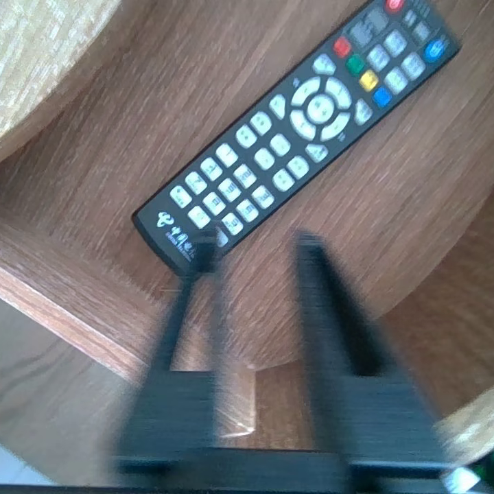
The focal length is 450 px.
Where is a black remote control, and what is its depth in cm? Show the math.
Pixel: (290, 130)
Opposite edges: (264, 95), (326, 166)
Size in the image = √((326 − 264)² + (166 − 95)²) = 94 px
Real size ≈ 5.0 cm
Distance = focal length × real size ÷ size in the image = 450 × 5.0 ÷ 94 = 23.9 cm
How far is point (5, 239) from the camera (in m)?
0.237
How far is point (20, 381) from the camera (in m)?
0.808
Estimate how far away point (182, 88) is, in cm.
25.3
